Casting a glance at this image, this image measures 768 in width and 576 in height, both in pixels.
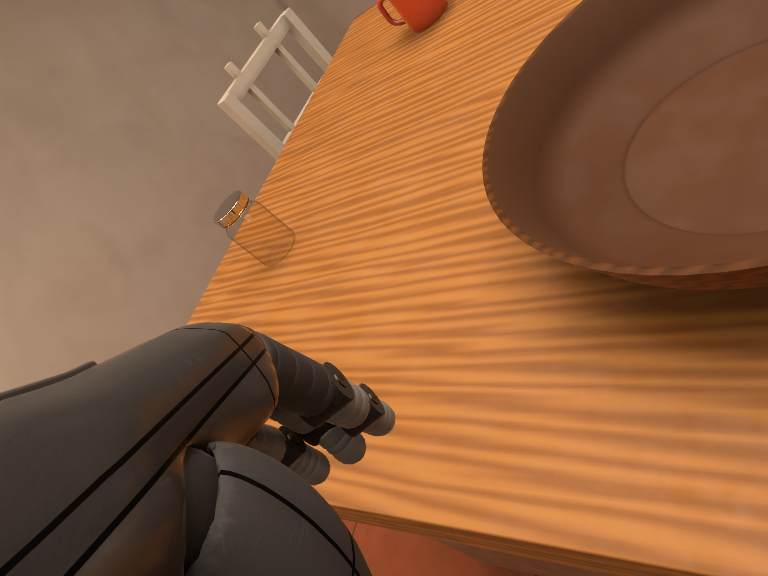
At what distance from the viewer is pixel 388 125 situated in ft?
2.821

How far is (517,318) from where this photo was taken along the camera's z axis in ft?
1.503

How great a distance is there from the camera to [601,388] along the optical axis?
37.3 centimetres

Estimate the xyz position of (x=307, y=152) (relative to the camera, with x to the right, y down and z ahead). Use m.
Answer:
(-0.147, -0.260, 1.032)

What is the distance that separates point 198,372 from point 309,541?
0.032 m

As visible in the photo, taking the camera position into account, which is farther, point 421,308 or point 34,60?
point 34,60

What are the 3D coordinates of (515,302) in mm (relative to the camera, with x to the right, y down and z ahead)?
(115, 13, 470)

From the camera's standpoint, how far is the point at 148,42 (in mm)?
3323

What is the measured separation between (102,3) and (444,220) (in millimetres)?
3448

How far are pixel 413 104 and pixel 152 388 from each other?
829 mm

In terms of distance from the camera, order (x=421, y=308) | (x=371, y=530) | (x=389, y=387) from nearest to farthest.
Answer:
1. (x=389, y=387)
2. (x=421, y=308)
3. (x=371, y=530)

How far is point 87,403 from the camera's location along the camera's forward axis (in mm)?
66

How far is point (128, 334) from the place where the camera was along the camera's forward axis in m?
2.978

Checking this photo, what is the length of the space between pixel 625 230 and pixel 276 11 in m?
4.385

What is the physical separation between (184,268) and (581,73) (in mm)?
3100

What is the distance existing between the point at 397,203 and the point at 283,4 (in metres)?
4.138

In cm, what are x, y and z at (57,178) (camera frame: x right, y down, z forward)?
(-171.6, -57.6, 283.1)

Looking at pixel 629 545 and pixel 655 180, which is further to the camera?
pixel 655 180

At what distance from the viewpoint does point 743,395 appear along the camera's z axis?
1.031ft

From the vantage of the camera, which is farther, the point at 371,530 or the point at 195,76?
the point at 195,76

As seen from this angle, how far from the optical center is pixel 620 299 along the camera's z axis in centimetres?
40.4

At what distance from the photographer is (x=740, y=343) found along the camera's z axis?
0.332m

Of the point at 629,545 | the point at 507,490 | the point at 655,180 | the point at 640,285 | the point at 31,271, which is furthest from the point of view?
the point at 31,271
